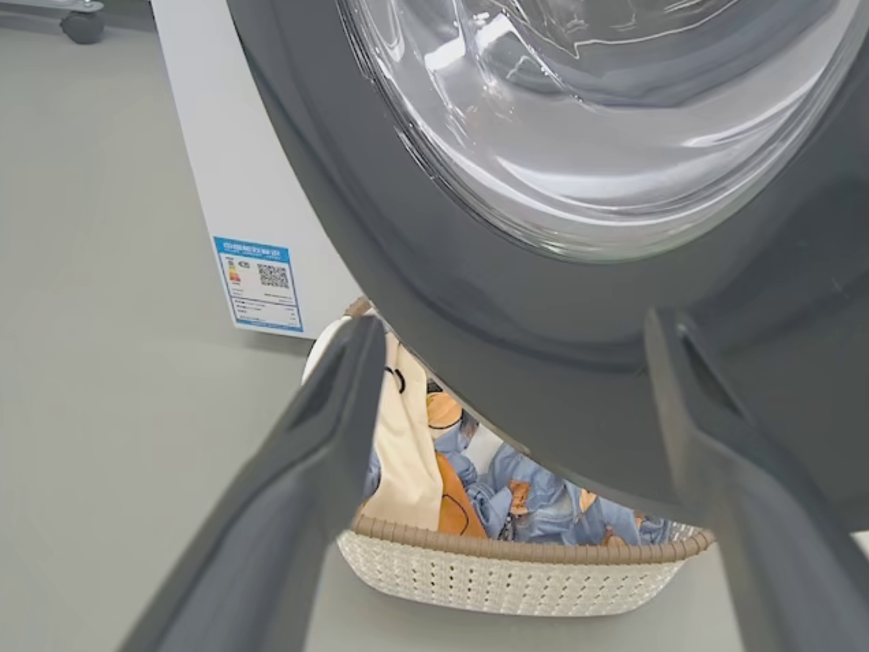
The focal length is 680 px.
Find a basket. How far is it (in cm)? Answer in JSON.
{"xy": [432, 567], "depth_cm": 41.5}
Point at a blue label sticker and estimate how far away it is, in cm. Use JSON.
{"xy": [257, 264], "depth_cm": 58.2}
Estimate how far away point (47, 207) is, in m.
0.772
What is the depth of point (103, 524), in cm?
50.7
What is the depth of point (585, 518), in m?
0.478
